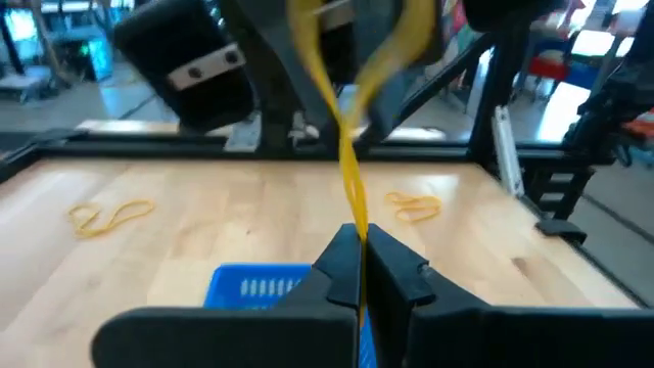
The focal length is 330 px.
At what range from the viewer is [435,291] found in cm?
6.3

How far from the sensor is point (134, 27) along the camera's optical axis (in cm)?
13.3

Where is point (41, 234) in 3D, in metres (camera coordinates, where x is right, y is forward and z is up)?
(-0.312, 0.354, -0.051)

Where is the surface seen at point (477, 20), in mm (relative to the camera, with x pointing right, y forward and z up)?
(67, 148, 75)

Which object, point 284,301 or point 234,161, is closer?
point 284,301

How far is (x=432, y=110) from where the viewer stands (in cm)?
364.9

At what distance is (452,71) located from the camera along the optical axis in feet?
1.681

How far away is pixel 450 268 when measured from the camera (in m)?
0.350

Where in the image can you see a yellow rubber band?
(347, 163)

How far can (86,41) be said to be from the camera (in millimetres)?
3884

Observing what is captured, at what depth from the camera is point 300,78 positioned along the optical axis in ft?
0.328

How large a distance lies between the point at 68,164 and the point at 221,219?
0.287 meters

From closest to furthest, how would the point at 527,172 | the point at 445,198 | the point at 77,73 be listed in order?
the point at 445,198 → the point at 527,172 → the point at 77,73

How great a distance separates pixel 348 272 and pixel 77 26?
5230mm

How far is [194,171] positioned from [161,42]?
0.386 meters

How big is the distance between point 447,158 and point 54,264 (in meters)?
0.560

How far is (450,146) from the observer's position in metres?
0.616

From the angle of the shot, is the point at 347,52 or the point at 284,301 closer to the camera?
the point at 284,301
